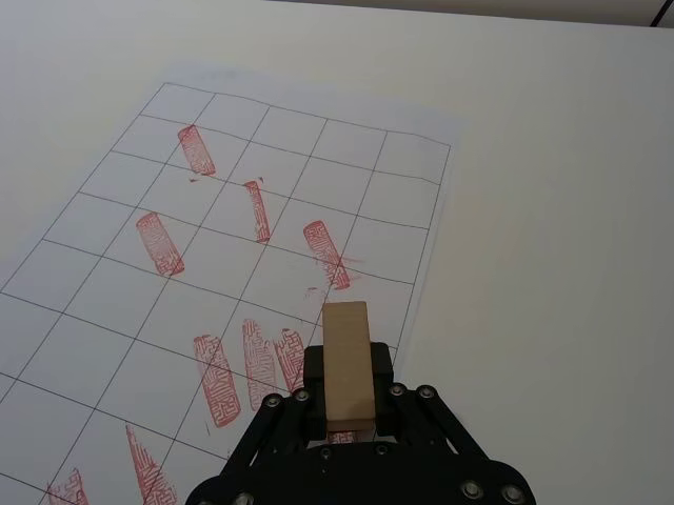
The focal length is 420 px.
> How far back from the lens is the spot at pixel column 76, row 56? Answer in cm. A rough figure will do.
Looks like 28 centimeters.
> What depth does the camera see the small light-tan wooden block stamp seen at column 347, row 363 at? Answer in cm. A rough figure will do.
16 centimeters from the camera.
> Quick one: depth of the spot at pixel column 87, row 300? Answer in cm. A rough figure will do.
It's about 20 centimeters away.
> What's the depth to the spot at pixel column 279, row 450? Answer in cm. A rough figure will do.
The depth is 13 centimeters.
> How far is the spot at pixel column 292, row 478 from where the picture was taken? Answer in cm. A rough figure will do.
11 centimeters, roughly.
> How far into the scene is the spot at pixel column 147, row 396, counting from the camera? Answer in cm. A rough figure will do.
The camera is 18 centimeters from the spot at pixel column 147, row 396.
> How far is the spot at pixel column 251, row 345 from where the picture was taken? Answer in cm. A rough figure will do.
Around 18 centimeters.
